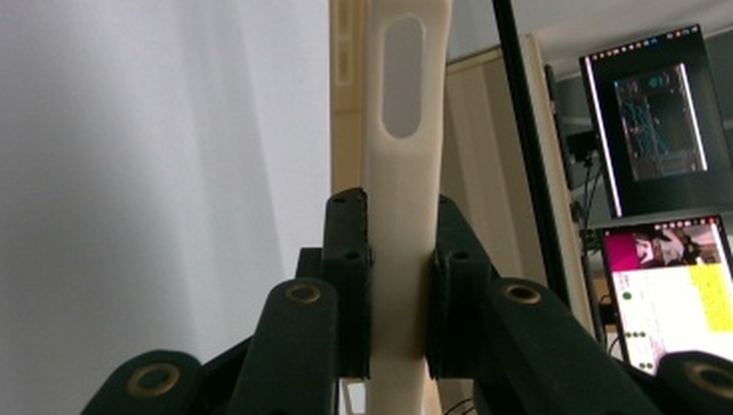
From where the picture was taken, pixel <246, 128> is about 0.24 m away.
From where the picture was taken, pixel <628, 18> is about 1.33 m away.
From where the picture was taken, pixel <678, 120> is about 1.50 m away.
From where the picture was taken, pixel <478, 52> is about 1.37 m away.
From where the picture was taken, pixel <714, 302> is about 1.43 m away.
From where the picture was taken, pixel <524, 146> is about 1.03 m away.
